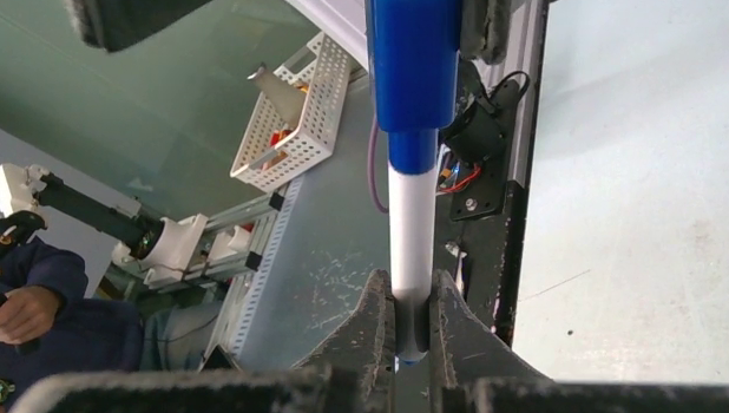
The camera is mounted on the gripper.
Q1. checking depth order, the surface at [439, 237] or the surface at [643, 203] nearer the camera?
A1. surface at [643, 203]

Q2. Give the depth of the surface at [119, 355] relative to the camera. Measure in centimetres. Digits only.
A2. 97

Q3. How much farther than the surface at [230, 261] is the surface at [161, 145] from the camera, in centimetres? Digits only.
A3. 96

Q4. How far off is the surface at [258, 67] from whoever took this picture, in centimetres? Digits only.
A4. 91

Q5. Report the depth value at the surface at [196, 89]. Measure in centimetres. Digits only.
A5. 165

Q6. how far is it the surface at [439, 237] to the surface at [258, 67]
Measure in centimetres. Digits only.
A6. 50

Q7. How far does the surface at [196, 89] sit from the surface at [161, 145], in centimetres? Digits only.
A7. 37

